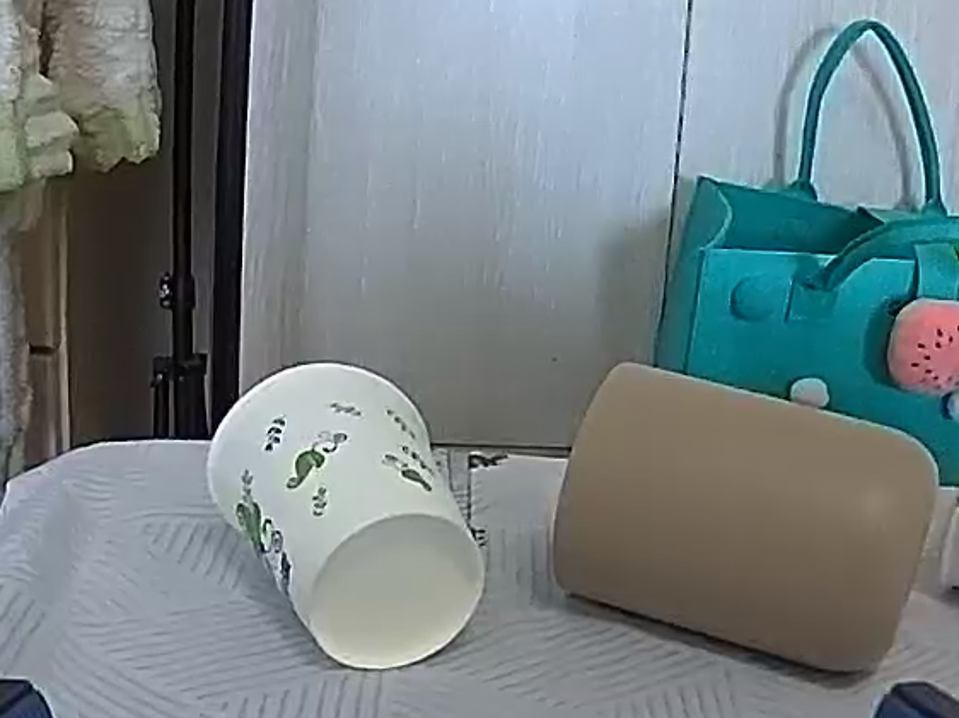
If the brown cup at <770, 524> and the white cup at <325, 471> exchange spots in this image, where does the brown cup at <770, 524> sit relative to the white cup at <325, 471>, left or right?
left
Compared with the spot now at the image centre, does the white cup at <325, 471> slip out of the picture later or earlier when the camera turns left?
later
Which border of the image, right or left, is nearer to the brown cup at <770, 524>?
right
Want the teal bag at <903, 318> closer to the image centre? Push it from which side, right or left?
right
